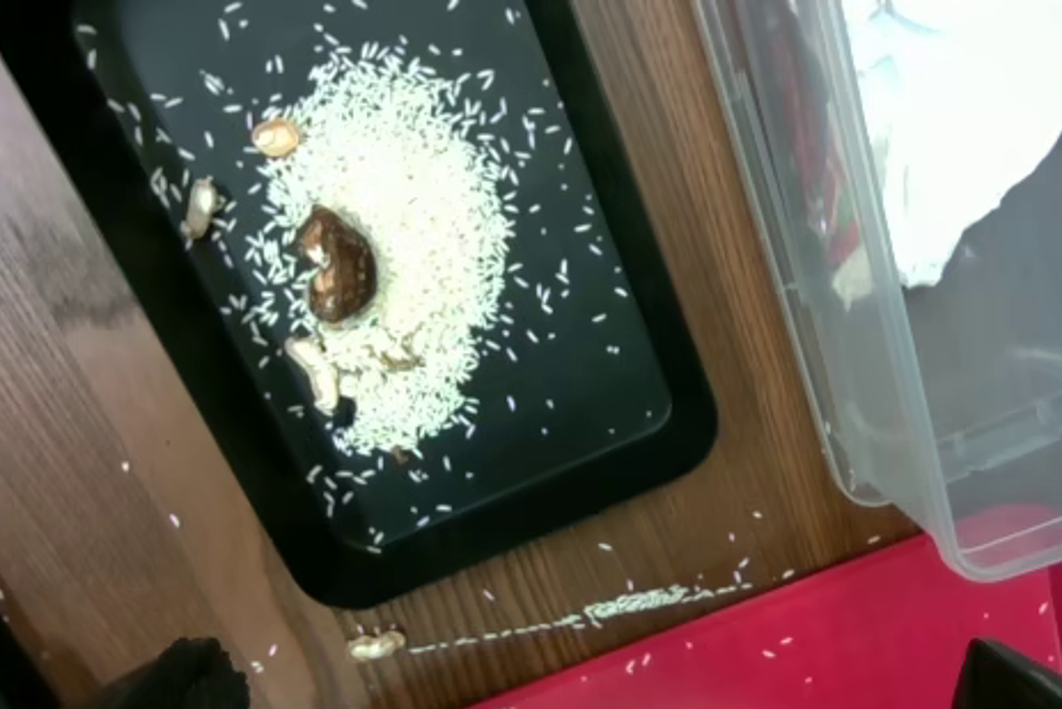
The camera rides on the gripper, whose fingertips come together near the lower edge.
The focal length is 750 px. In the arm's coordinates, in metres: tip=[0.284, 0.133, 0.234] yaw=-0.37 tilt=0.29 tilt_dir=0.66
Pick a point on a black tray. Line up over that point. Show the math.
Black tray: at (553, 393)
Spot straight below the gripper: (514, 374)
Error right in the image ≈ 0.018 m
Error up in the image ≈ -0.009 m
Image right, in the arm's axes = (cos(yaw), sin(yaw)) = (cos(-0.37), sin(-0.37)) = (0.932, -0.362)
Image up, in the arm's axes = (-sin(yaw), cos(yaw)) = (0.362, 0.932)
Move = error right * image right + error up * image up = 0.018 * (0.932, -0.362) + (-0.009) * (0.362, 0.932) = (0.014, -0.015) m
Target = tip + move = (0.284, 0.133) + (0.014, -0.015) = (0.298, 0.118) m
Distance to move = sqrt(0.014^2 + (-0.015)^2) = 0.021 m
Lined up before the move (within 0.02 m)? 0.021 >= 0.02, so no
